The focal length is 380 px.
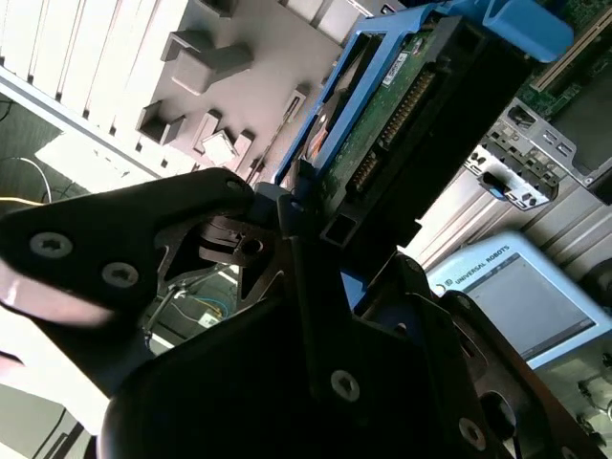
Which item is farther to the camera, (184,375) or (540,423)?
(540,423)

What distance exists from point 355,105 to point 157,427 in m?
0.12

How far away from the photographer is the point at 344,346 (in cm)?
7.6

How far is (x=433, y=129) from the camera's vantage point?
108 mm

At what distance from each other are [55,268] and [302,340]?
4.6 centimetres

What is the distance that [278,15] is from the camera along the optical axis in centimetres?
40.2

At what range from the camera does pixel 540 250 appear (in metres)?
0.47

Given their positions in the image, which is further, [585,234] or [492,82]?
[585,234]

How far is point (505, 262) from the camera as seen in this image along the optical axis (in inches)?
18.82

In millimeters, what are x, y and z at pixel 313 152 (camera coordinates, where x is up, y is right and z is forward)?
(35, 4, 175)

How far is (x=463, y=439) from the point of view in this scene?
0.07 m

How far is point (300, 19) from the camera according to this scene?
0.40 metres

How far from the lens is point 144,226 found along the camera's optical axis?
0.273ft

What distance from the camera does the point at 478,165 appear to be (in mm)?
328

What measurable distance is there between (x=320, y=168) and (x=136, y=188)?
0.245ft

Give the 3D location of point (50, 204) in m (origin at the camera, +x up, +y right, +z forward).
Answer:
(0.005, -0.052, 0.076)

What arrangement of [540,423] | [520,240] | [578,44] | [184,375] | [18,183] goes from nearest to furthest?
[184,375]
[540,423]
[578,44]
[520,240]
[18,183]

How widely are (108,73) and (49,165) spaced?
4.280ft

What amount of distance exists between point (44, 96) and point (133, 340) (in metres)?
0.56

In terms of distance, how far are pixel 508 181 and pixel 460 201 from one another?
6.00 inches

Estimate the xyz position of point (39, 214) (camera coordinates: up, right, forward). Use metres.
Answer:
(0.003, -0.051, 0.073)

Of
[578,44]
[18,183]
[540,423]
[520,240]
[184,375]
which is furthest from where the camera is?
[18,183]
